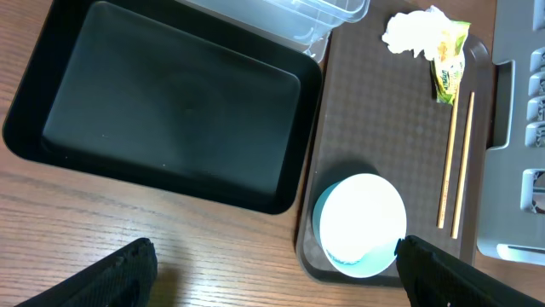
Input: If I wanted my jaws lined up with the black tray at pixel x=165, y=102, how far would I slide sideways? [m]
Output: left: 0.120 m
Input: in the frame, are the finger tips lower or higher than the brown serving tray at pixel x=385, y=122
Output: lower
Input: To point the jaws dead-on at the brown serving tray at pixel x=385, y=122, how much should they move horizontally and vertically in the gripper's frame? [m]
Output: right: 0.159 m; down: 0.062 m
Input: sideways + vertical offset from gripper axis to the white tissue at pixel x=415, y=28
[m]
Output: right: 0.200 m; up: 0.060 m
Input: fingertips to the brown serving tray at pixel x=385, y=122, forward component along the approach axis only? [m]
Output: roughly 0.306 m
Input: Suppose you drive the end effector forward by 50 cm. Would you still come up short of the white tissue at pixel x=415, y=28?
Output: no
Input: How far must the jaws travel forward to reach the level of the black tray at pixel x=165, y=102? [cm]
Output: roughly 22.7 cm
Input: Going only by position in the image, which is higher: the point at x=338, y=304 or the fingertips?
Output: the fingertips
